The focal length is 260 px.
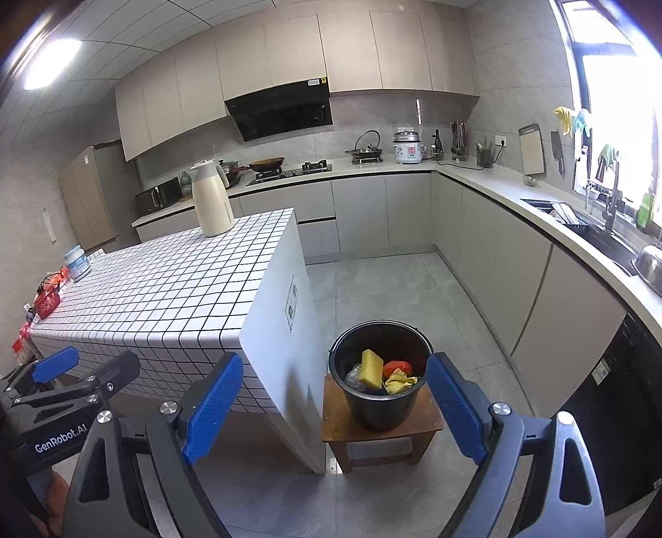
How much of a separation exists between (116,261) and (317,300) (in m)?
1.370

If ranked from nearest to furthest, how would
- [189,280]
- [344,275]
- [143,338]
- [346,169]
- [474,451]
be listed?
[474,451], [143,338], [189,280], [346,169], [344,275]

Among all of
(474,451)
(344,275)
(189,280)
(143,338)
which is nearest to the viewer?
(474,451)

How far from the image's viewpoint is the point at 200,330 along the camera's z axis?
0.401 metres

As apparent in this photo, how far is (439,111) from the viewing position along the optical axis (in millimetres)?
1913

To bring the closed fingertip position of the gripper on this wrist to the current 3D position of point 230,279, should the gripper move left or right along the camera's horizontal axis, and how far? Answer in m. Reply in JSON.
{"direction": "left", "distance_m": 0.229}

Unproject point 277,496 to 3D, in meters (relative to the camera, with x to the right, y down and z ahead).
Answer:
(-0.233, 0.887, 0.768)

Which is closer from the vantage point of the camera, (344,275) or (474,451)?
(474,451)

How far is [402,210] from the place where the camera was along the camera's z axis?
2.011m

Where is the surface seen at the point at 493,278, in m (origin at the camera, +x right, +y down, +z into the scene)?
(0.905, -0.037, 1.229)

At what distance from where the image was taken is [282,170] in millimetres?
2241

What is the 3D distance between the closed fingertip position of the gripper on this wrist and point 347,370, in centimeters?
55.6

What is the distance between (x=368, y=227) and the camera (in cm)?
210.8

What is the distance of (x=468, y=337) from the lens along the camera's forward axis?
4.457 ft

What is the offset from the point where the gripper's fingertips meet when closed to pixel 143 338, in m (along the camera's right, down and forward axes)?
(-0.381, 0.071, 0.267)

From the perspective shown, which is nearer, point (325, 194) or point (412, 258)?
point (325, 194)

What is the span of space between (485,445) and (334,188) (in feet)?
6.622

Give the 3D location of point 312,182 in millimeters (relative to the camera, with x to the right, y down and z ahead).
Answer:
(-164, -802, 1878)

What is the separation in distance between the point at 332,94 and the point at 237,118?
88.1 cm

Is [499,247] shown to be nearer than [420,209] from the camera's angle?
Yes

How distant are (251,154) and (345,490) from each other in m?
2.711

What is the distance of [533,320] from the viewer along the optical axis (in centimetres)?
87.7

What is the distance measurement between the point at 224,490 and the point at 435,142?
2910 millimetres

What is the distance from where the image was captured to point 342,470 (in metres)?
0.837

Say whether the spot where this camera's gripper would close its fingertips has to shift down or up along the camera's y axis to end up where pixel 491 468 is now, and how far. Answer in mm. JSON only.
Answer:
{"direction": "down", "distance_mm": 20}

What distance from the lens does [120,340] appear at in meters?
0.402

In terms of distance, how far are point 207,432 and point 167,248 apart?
0.966 meters
